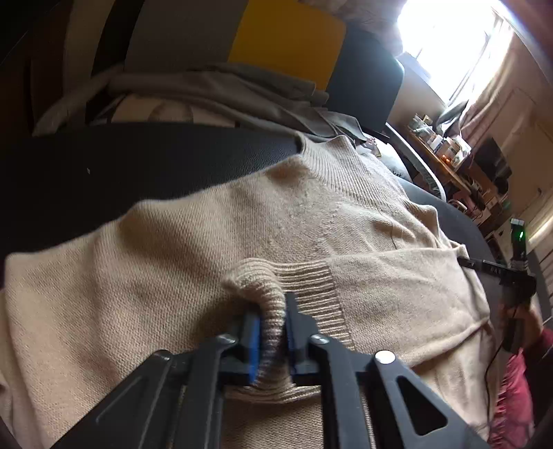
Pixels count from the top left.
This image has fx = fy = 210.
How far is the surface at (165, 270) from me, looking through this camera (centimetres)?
approximately 12 centimetres
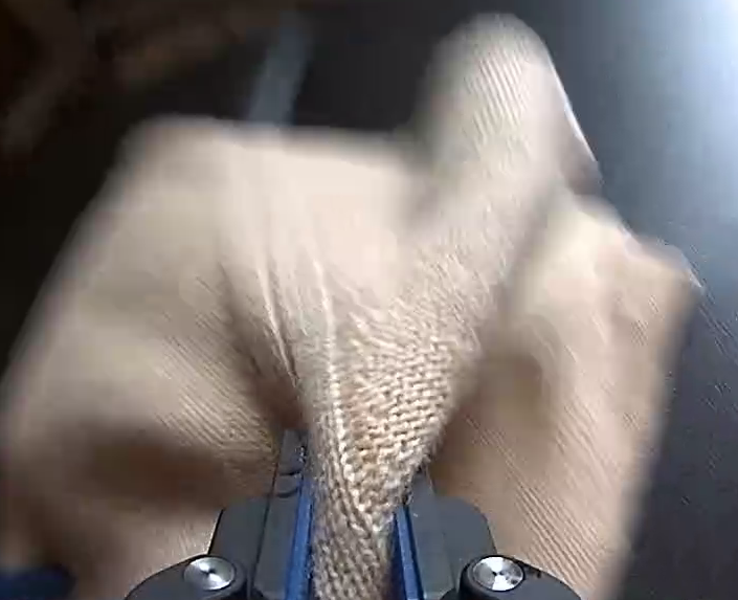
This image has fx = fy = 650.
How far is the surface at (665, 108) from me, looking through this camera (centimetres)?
approximately 28 centimetres
